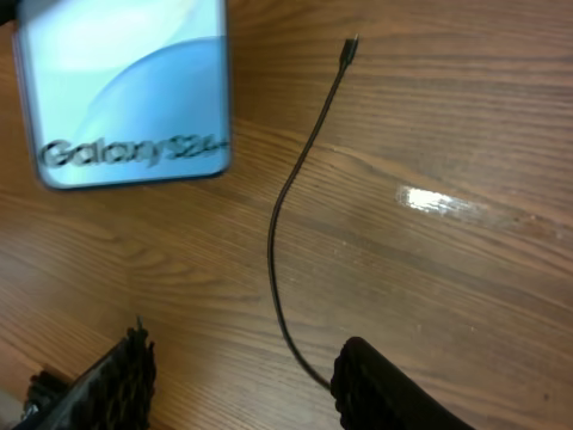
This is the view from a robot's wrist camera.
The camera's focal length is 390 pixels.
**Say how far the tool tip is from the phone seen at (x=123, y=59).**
Looks like 106 millimetres.

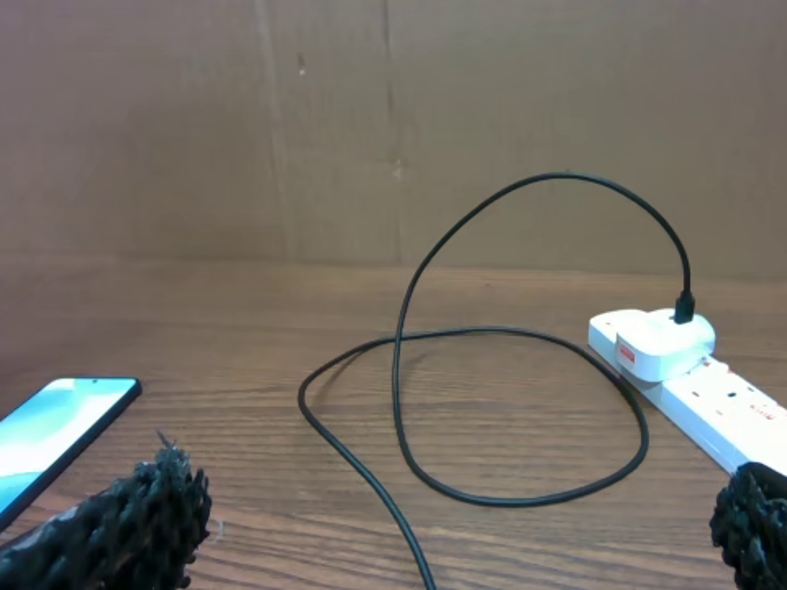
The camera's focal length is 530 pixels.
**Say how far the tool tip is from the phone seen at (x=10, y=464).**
Looks like 396 millimetres.

